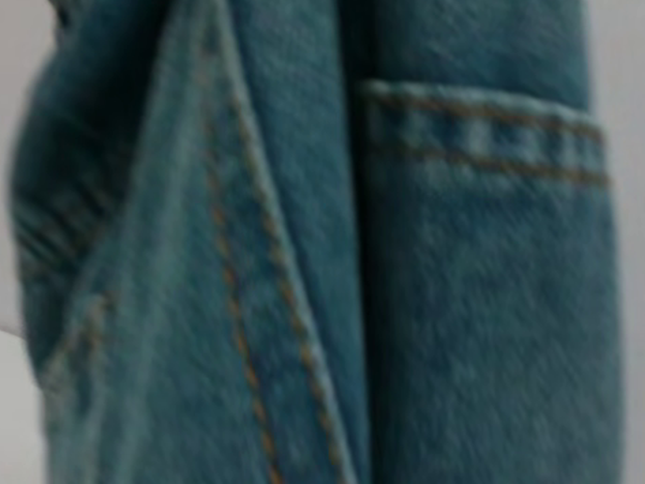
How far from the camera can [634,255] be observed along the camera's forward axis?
1.092ft

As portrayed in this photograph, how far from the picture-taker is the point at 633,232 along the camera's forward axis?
1.085 feet

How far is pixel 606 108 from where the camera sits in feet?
1.066

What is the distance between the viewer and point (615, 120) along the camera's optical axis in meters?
0.324

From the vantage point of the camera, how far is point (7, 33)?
1.742ft

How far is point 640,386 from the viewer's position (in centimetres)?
34.4

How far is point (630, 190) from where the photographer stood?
327mm

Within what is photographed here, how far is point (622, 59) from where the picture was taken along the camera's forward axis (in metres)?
0.317

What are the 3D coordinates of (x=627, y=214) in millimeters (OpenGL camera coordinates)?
(122, 11, -330)

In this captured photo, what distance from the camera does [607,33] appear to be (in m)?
0.318
